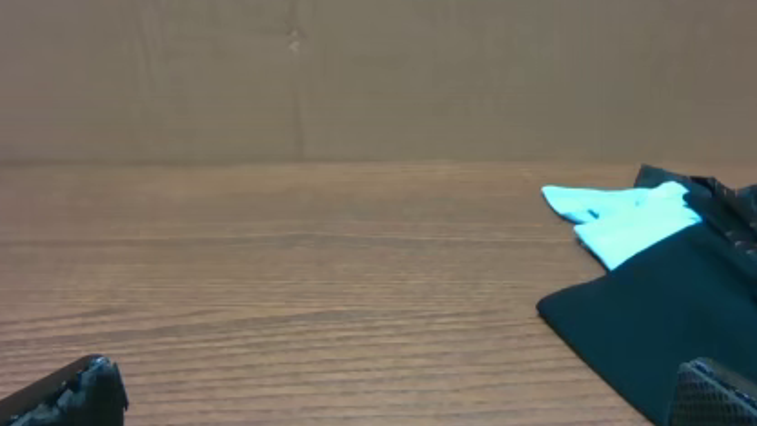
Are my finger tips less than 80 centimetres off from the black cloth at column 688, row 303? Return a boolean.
True

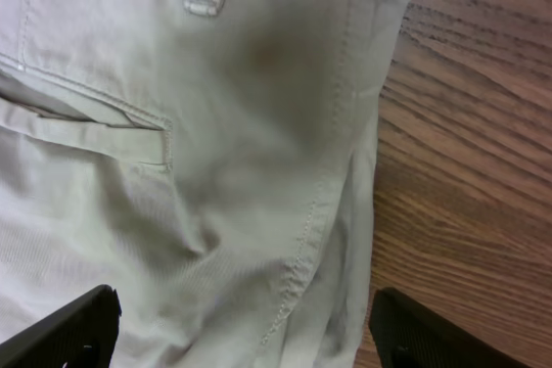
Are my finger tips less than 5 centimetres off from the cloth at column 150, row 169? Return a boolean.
False

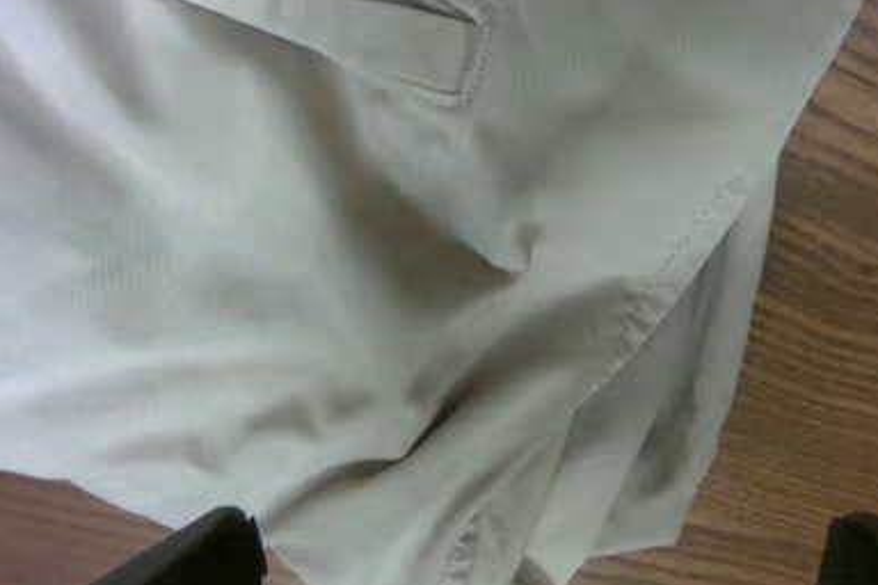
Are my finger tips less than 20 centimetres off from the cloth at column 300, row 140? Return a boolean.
True

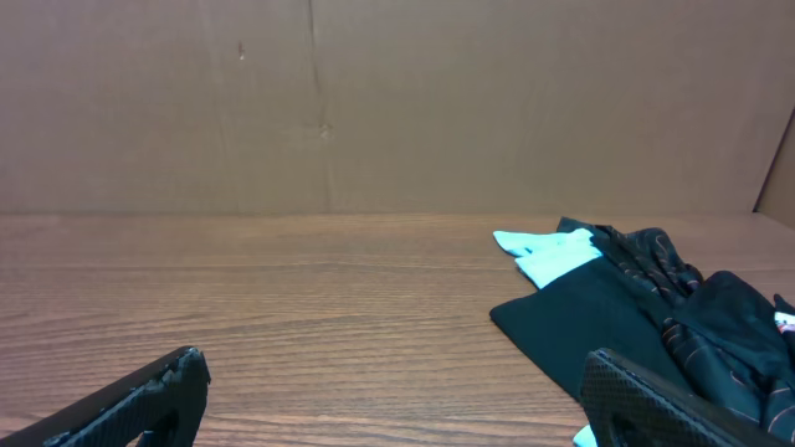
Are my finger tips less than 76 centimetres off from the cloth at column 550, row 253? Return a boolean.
True

